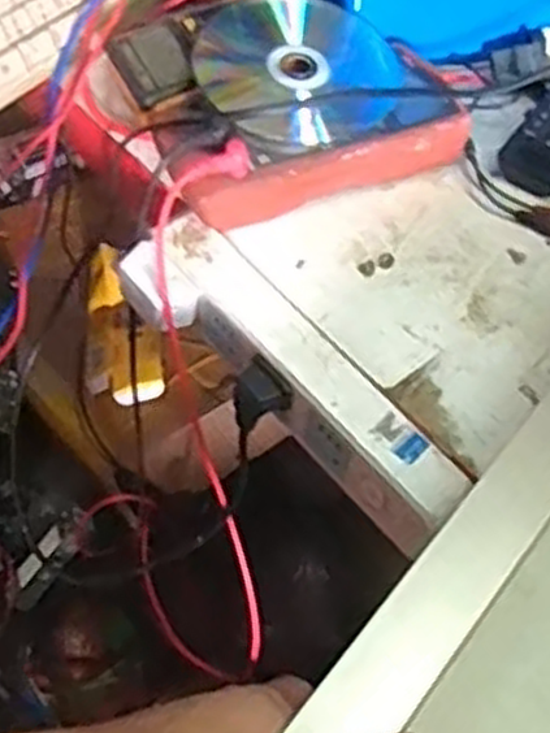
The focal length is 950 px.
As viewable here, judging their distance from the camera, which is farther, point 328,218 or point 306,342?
point 328,218

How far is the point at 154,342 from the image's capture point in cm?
80.8

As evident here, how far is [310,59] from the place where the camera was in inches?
20.90

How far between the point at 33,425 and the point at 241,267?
38.4 centimetres

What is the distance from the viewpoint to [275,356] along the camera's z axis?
46.7 cm

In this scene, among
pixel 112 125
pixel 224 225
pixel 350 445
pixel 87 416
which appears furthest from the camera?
pixel 87 416

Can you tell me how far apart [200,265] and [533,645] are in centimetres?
25.7

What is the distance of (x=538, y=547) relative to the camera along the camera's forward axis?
0.357 meters

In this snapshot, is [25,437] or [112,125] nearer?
[112,125]

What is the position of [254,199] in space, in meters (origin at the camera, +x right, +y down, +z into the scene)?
(-0.011, -0.089, 0.502)

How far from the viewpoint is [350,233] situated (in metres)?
0.515

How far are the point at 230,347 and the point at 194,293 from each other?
0.114ft

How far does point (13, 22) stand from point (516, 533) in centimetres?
39.4

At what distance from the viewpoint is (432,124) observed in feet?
1.695

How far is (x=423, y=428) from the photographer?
44.7 cm

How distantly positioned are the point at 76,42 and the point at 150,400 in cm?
30.3

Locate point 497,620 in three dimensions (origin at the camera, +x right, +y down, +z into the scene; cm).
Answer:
(8.0, 9.0, 34.1)

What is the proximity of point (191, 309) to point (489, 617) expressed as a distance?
23.3 centimetres

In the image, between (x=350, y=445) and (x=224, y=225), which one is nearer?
(x=350, y=445)

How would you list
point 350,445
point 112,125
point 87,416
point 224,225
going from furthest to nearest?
1. point 87,416
2. point 112,125
3. point 224,225
4. point 350,445

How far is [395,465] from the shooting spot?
436 millimetres

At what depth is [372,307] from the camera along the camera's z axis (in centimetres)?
48.9

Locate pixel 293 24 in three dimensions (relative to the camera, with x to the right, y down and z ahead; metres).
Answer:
(0.010, -0.195, 0.533)
